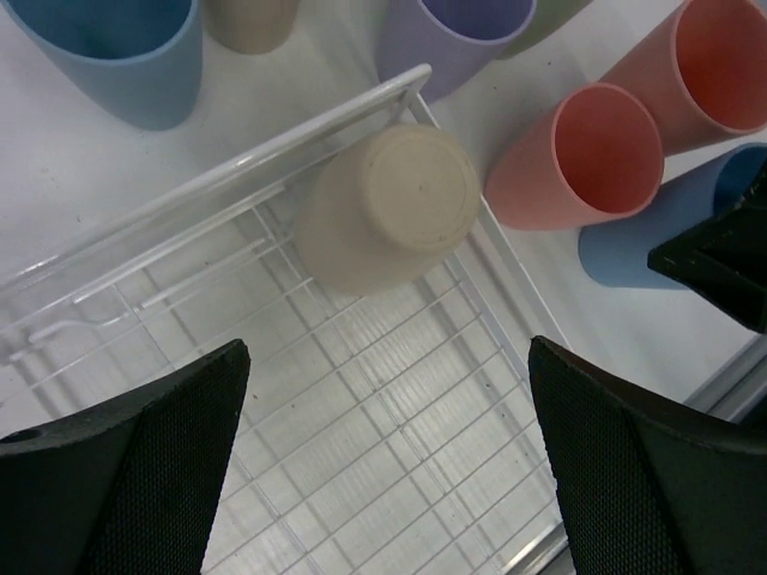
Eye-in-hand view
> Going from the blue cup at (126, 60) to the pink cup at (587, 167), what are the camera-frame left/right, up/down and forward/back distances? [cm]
right 24.9 cm; down 1.2 cm; forward 12.8 cm
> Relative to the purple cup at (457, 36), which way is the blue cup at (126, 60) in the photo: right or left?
left
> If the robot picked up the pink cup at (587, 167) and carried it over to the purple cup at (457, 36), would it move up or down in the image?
up
